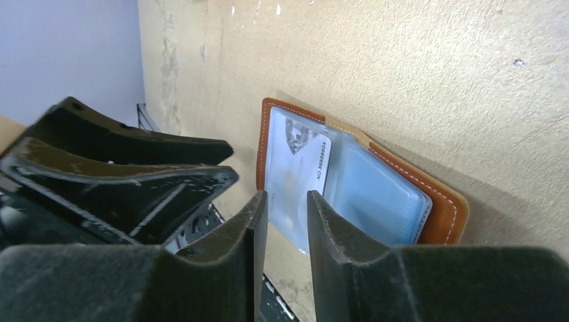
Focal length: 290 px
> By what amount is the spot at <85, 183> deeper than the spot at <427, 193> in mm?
Approximately 40 mm
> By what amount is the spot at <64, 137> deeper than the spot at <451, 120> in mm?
Approximately 73 mm
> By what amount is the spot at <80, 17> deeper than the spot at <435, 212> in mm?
Approximately 412 mm
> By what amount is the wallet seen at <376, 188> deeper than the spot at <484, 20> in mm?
Approximately 34 mm
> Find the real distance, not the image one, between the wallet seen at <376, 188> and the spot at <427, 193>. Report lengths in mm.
Approximately 23 mm
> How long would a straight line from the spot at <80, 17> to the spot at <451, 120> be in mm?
Approximately 669 mm
